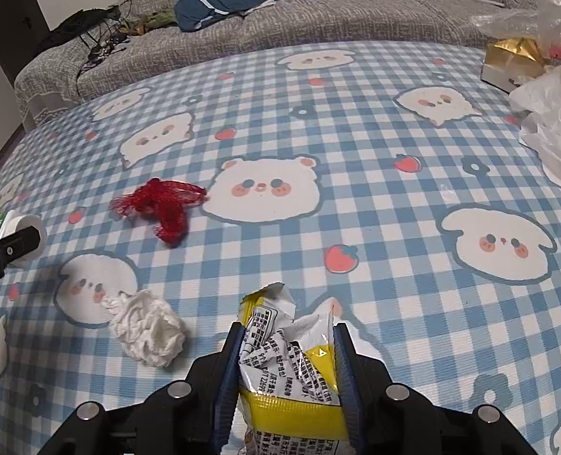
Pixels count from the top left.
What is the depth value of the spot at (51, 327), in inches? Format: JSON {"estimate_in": 8.4}
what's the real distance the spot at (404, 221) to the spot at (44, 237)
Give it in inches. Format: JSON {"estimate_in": 11.3}
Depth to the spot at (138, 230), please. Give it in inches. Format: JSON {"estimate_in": 10.2}
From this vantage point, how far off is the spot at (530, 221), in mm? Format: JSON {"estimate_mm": 202}
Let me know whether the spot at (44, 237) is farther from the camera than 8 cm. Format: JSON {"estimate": true}
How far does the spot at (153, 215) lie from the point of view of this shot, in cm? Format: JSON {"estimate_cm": 26.7}
